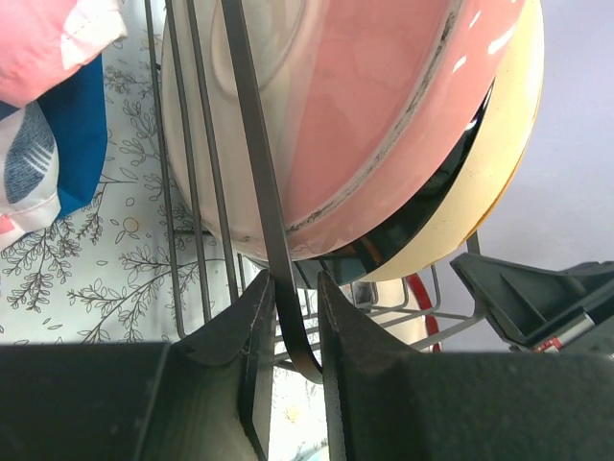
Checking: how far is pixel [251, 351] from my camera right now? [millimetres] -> Maybe 75 mm.
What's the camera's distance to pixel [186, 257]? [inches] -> Roughly 9.3 in from the viewpoint.
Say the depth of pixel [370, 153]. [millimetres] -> Roughly 116 mm.
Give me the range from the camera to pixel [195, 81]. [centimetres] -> Its depth is about 18.3 cm.
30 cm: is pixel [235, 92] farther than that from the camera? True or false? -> false
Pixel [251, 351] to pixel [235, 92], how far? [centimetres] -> roughly 11.8 cm
